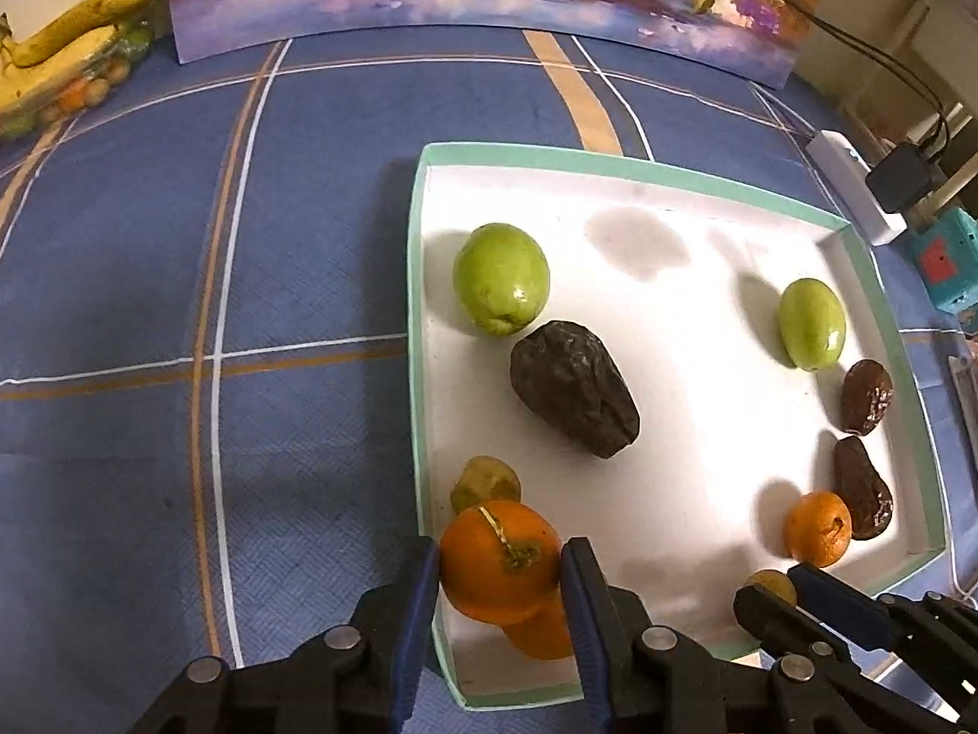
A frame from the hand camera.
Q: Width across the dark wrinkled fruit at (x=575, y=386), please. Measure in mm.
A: 35
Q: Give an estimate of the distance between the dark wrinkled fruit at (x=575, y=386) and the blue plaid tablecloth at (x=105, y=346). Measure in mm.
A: 218
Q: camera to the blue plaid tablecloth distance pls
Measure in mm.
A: 166
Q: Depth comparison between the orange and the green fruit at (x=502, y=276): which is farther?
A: green fruit
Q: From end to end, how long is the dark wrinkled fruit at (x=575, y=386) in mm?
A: 55
